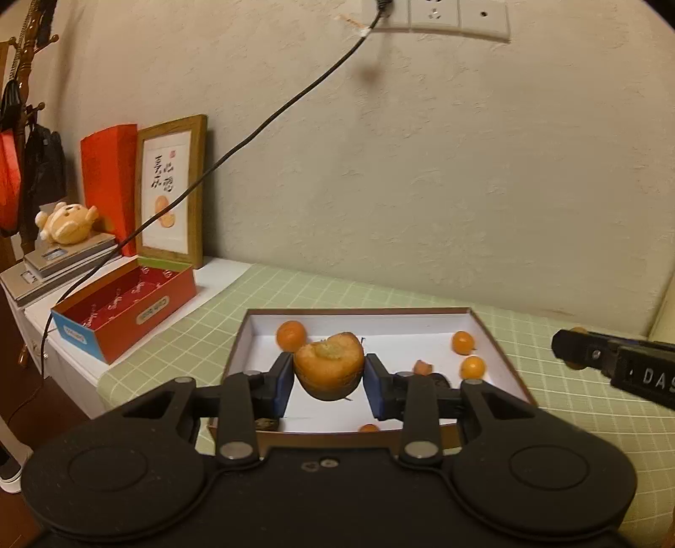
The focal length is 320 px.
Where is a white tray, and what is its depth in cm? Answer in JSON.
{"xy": [358, 312], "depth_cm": 44.4}
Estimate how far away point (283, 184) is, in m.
0.613
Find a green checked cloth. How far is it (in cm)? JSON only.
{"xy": [587, 404], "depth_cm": 29.8}
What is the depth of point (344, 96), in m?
0.497
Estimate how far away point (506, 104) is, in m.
0.403
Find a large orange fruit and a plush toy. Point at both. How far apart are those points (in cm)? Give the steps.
Large orange fruit: at (329, 362), depth ≈ 14.3 cm
Plush toy: at (68, 223), depth ≈ 61.6 cm
Offset across the image ≈ 74.1 cm
Depth offset = 61.6 - 14.3 = 47.3 cm
Distance = √(offset across the image² + depth offset²) = √(74.1² + 47.3²) = 87.9 cm
